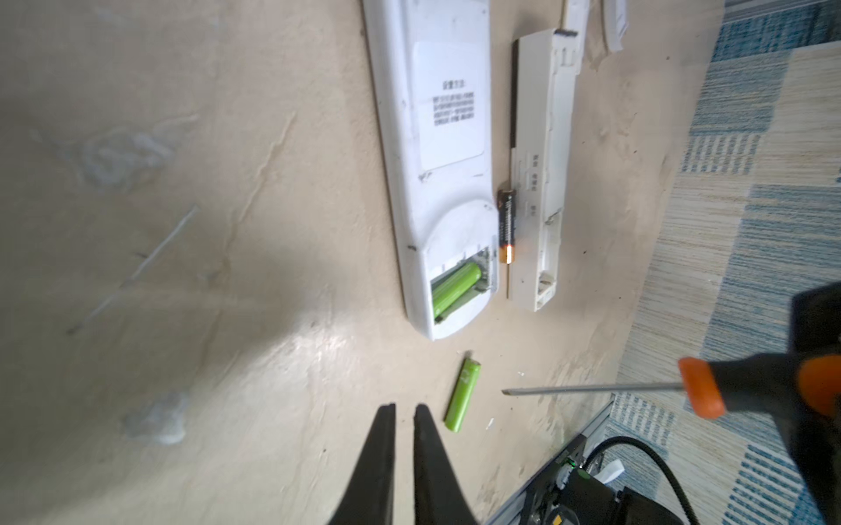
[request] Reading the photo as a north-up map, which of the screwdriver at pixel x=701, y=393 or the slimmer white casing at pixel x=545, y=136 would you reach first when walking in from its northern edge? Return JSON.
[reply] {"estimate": "the slimmer white casing"}
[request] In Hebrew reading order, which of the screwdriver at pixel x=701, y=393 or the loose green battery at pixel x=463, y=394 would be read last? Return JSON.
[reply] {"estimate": "the loose green battery"}
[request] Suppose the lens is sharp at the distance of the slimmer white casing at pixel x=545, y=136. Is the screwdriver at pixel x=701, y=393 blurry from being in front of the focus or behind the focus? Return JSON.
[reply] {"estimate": "in front of the focus"}
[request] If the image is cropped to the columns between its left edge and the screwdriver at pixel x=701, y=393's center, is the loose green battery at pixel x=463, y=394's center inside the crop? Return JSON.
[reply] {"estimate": "yes"}
